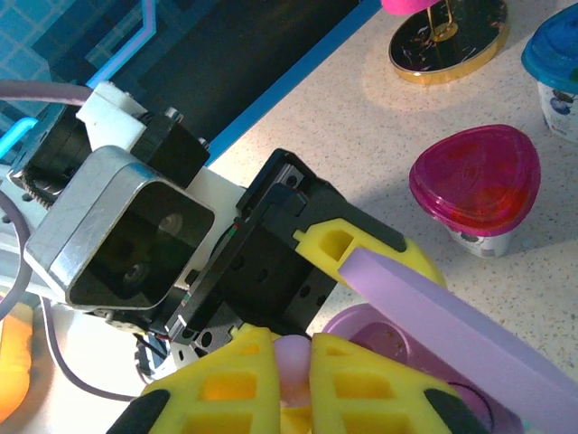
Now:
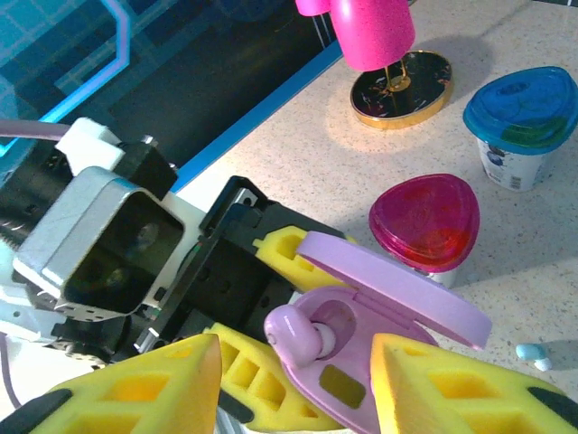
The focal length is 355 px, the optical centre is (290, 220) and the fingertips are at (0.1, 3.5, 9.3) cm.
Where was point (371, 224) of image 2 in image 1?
[412, 185]
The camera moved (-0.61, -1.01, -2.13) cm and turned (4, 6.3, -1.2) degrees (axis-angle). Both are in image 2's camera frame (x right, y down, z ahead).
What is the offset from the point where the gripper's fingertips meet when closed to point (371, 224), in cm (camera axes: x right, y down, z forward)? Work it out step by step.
In image 1: (412, 185)
Lens distortion: small, but the shift is too small to rely on once the turn is undone
Estimated depth ≈ 34.3 cm
Right of the camera = (x - centre x) × depth / focal length = (371 - 290) × 34.3 / 355 = 7.8 cm
Down from the camera = (y - centre y) × depth / focal length = (224 - 220) × 34.3 / 355 = 0.4 cm
From the fingertips = (right, down, depth) - fingertips = (7.8, 0.4, 34.3) - (0.1, 3.5, 9.3) = (7.7, -3.1, 25.0) cm
If I closed now, would that point be between the fingertips? no
